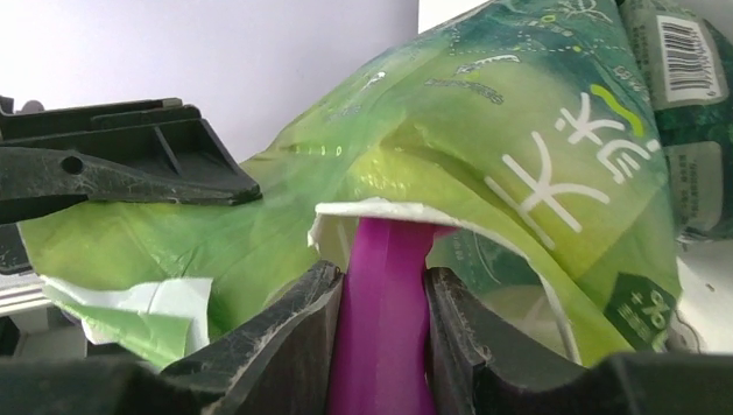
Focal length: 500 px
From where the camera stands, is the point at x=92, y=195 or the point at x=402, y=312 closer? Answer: point at x=402, y=312
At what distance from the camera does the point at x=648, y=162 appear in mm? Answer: 151
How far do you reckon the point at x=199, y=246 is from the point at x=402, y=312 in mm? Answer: 99
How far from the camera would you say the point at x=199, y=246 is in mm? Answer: 183
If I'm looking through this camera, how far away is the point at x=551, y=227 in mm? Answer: 135
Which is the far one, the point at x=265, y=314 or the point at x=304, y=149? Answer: point at x=304, y=149
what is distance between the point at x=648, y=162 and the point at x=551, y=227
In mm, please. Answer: 45
